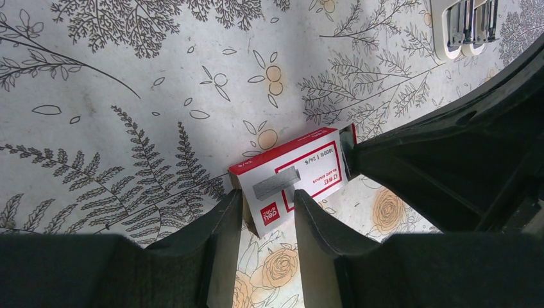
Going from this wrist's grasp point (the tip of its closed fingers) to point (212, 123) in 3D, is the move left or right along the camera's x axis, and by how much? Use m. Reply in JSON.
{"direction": "left", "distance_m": 0.029}

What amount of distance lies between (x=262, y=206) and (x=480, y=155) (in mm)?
102

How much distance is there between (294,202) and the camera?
0.471 ft

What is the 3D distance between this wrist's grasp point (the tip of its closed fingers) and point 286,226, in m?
0.036

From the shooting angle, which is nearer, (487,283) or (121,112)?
(487,283)

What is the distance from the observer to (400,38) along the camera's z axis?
0.203 m

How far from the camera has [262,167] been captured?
141mm

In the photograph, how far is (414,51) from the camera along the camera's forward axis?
21.3 centimetres

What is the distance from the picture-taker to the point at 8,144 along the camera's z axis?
0.335ft

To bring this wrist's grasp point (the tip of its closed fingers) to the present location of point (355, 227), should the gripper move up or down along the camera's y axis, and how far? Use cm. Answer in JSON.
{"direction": "down", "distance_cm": 3.4}

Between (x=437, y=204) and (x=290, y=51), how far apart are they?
115 mm

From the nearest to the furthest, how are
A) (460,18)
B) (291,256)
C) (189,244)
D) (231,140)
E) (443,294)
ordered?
1. (443,294)
2. (189,244)
3. (231,140)
4. (291,256)
5. (460,18)

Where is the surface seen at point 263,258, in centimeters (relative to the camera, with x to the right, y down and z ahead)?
(-0.6, 6.1, 16.7)

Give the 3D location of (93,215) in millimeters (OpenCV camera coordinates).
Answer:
(-78, 25, 119)

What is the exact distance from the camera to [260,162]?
145 mm

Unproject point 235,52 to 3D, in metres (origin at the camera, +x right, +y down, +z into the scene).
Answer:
(-0.020, -0.054, 0.141)

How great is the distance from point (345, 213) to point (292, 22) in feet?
0.431

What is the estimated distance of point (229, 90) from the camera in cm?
14.3

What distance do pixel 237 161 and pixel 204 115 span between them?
1.18 inches

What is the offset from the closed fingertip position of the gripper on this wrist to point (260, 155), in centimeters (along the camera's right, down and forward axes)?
(-0.5, -1.9, 0.5)

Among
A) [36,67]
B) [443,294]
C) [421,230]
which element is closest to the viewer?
[443,294]

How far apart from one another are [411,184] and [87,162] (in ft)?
0.521

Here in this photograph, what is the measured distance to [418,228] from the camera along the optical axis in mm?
250

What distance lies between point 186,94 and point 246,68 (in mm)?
35

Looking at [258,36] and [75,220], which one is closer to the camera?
[75,220]

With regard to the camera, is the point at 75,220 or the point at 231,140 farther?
the point at 231,140

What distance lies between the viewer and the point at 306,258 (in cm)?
10.0
